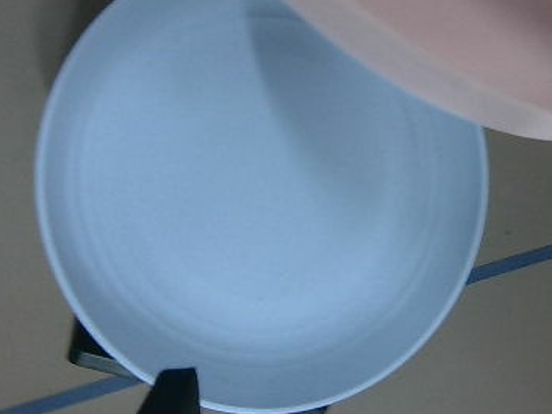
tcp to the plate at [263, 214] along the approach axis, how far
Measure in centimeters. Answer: 19.1 centimeters.
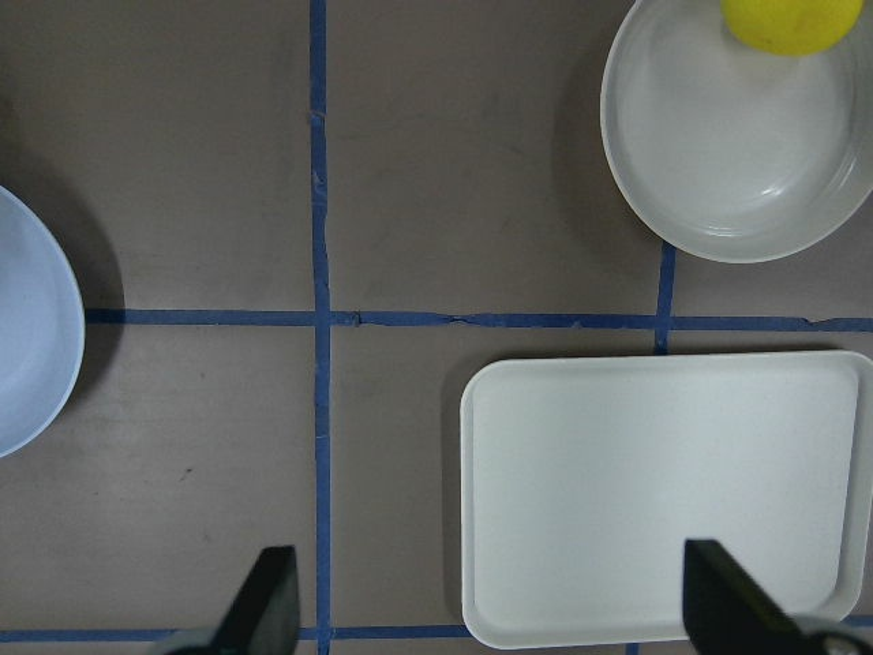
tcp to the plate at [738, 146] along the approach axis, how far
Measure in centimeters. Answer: 28.4 centimeters.
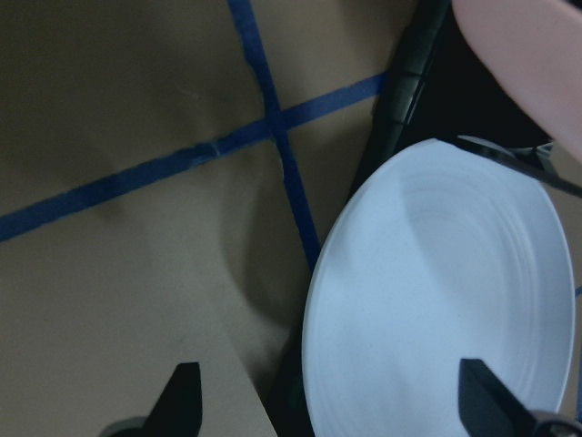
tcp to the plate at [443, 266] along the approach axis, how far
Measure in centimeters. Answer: 9.4 centimeters.
